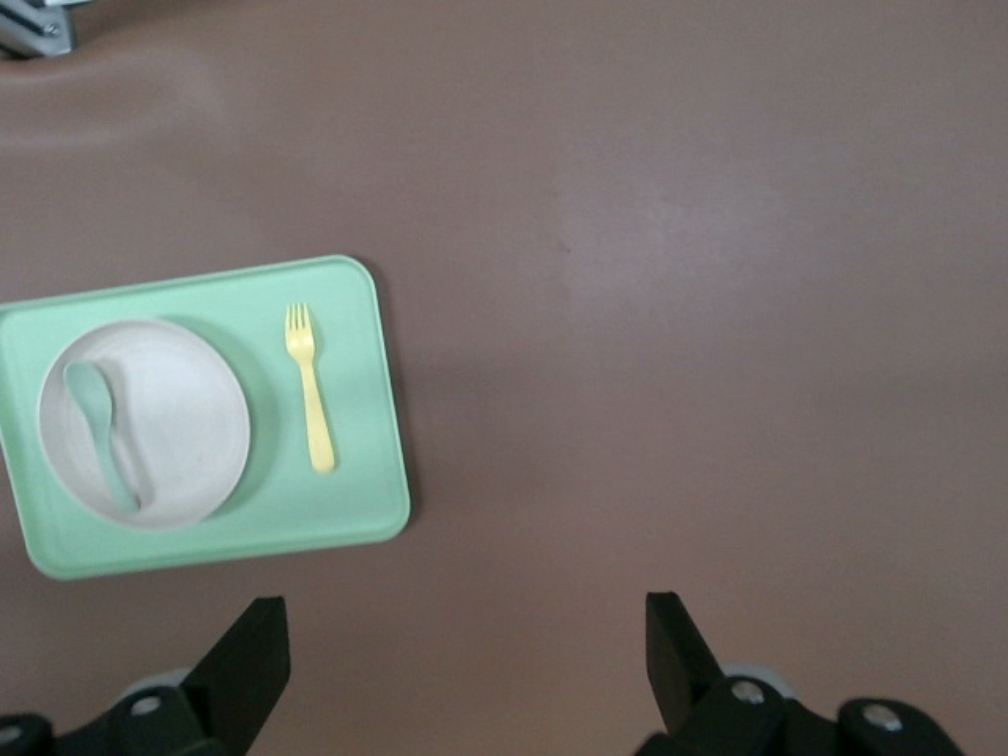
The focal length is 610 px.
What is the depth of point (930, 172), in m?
0.522
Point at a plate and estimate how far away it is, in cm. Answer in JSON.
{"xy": [180, 429], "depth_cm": 57.5}
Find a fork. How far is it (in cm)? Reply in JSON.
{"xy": [300, 337], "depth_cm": 55.6}
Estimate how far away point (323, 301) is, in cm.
55.5
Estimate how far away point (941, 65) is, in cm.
51.0
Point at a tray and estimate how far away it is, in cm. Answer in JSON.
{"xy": [285, 507], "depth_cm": 58.2}
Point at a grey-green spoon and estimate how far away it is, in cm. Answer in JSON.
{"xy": [88, 389], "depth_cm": 57.1}
